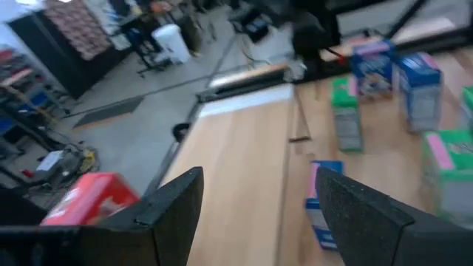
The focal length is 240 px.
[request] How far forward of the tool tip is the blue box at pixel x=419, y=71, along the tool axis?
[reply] About 11.3 inches.
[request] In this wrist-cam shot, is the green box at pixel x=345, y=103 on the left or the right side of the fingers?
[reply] Right.
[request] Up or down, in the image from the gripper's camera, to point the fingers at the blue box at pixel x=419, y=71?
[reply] Up.
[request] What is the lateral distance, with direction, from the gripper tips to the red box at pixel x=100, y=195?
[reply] Left 5.0 inches.
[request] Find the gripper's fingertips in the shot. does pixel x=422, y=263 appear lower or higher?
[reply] Lower.
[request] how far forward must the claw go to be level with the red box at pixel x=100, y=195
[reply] About 2.9 inches.
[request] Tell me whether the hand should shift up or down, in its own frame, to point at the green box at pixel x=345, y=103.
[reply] Down.
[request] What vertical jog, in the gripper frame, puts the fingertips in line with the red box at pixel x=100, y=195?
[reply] Down 2.4 inches.
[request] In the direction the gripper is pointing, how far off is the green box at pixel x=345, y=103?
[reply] About 11.3 inches.
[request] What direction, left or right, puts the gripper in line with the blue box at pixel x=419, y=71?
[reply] Right.
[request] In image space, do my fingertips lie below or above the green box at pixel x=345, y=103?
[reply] Below.
